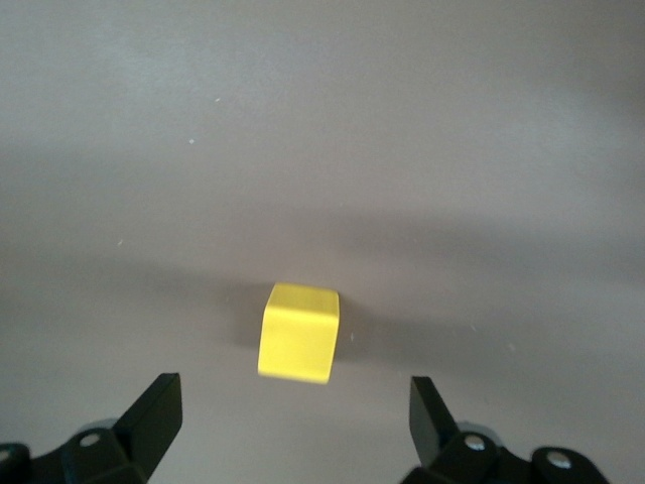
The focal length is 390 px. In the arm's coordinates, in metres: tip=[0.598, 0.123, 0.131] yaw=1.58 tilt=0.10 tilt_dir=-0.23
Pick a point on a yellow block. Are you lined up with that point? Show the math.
Yellow block: pixel (300, 320)
Going straight down, the gripper lands at: (312, 286)
Offset right in the picture ≈ -0.006 m
Offset up in the picture ≈ -0.011 m
Picture right, in the arm's axes = (cos(yaw), sin(yaw)) = (cos(1.58), sin(1.58)) = (-0.009, 1.000)
Picture up, in the arm's axes = (-sin(yaw), cos(yaw)) = (-1.000, -0.009)
Move = offset right · picture right + offset up · picture up = -0.006 · (-0.009, 1.000) + (-0.011) · (-1.000, -0.009) = (0.011, -0.006) m
New position = tip + move = (0.598, 0.123) + (0.011, -0.006) = (0.609, 0.117) m
Length of the move = √(0.011² + (-0.006)²) = 0.013 m
Lined up (within 0.02 m)? 0.013 < 0.02, so yes
